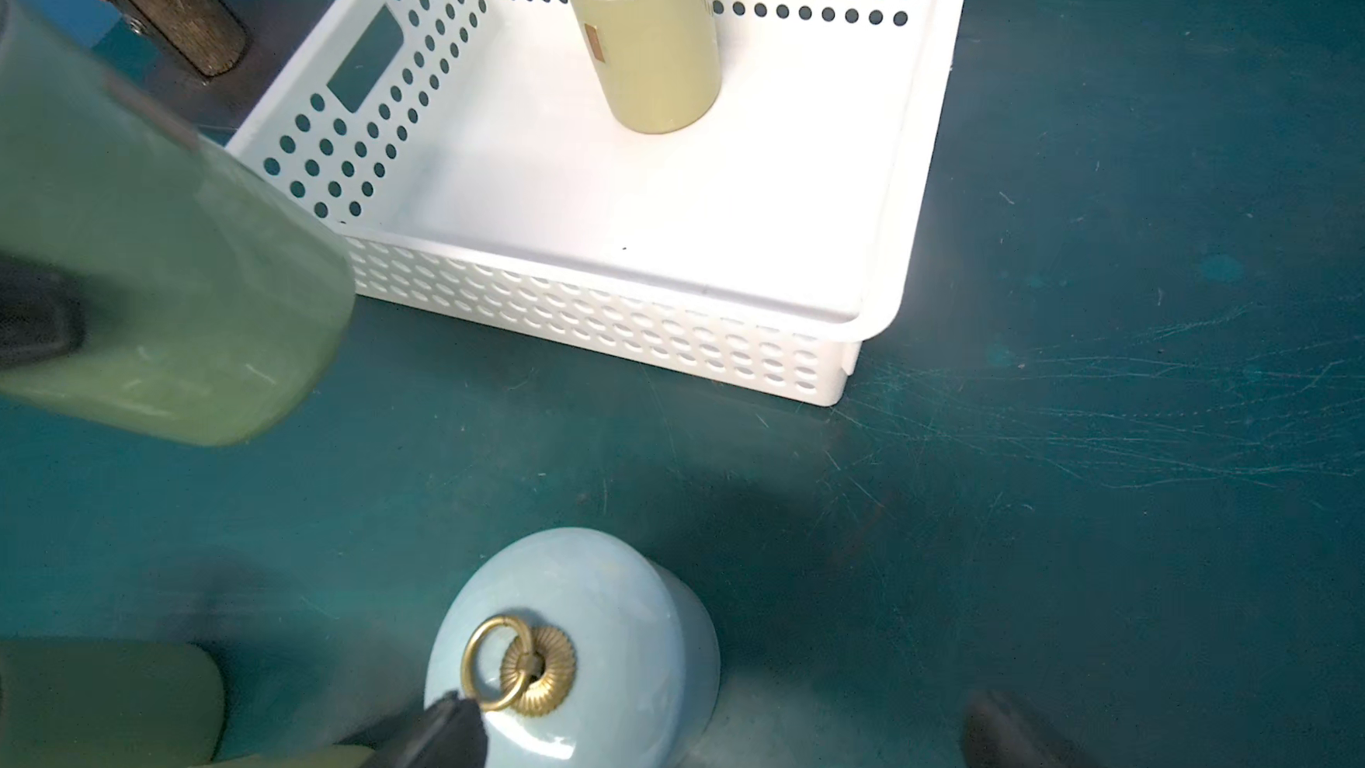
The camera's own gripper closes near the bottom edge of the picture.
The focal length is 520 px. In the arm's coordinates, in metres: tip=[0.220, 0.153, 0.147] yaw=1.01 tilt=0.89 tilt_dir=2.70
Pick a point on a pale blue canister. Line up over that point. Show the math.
Pale blue canister: at (569, 689)
Where the gripper would land: (759, 712)
Gap right in the image ≈ -0.048 m
Gap up in the image ≈ 0.007 m
Image right, in the arm's axes = (cos(yaw), sin(yaw)) = (cos(1.01), sin(1.01)) = (0.532, 0.847)
Image up, in the arm's axes = (-sin(yaw), cos(yaw)) = (-0.847, 0.532)
Move = gap right · image right + gap up · image up = -0.048 · (0.532, 0.847) + 0.007 · (-0.847, 0.532) = (-0.031, -0.037) m
Target = tip + move = (0.220, 0.153) + (-0.031, -0.037) = (0.189, 0.116) m
Distance to move = √((-0.031)² + (-0.037)²) = 0.048 m
Already lined up (within 0.02 m)? 0.048 ≥ 0.02, so no
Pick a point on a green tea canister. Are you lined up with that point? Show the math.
Green tea canister: at (155, 278)
Where the gripper would land: (759, 712)
Gap right in the image ≈ -0.132 m
Gap up in the image ≈ 0.090 m
Image right, in the arm's axes = (cos(yaw), sin(yaw)) = (cos(1.01), sin(1.01)) = (0.532, 0.847)
Image up, in the arm's axes = (-sin(yaw), cos(yaw)) = (-0.847, 0.532)
Move = gap right · image right + gap up · image up = -0.132 · (0.532, 0.847) + 0.090 · (-0.847, 0.532) = (-0.146, -0.064) m
Target = tip + move = (0.220, 0.153) + (-0.146, -0.064) = (0.074, 0.089) m
Distance to move = √((-0.146)² + (-0.064)²) = 0.159 m
Lined up (within 0.02 m)? 0.159 ≥ 0.02, so no
